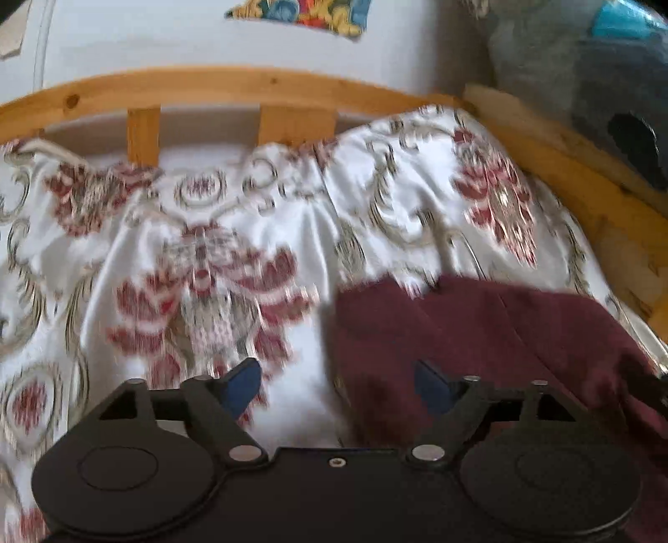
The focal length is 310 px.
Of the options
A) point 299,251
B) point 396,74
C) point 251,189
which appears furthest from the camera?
point 396,74

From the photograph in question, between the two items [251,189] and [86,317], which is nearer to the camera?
[86,317]

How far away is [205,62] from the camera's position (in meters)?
0.349

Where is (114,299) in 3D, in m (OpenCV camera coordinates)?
(-0.174, 0.008, 0.200)

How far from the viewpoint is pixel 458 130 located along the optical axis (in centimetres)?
37.4

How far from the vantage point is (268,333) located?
23.3cm

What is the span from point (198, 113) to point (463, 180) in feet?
1.199

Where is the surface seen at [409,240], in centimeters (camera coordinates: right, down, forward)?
(7.3, -5.0, 31.5)

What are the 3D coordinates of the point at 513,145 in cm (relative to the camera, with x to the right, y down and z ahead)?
(30.0, -24.5, 43.6)

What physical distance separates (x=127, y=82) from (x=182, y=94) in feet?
0.276

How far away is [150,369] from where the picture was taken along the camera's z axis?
0.188 metres

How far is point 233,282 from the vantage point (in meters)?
0.239

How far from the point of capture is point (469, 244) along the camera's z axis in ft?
0.985

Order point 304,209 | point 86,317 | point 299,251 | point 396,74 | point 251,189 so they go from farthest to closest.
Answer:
point 396,74
point 251,189
point 304,209
point 299,251
point 86,317

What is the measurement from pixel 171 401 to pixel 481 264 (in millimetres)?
299

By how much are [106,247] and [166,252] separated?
0.076m

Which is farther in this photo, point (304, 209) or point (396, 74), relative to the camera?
point (396, 74)

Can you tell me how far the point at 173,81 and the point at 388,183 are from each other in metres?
0.314

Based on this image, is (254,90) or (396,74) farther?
(396,74)

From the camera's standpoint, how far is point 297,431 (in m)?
0.197

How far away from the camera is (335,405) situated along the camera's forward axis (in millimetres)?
214

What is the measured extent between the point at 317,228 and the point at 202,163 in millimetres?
249

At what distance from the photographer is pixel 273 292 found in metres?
0.246
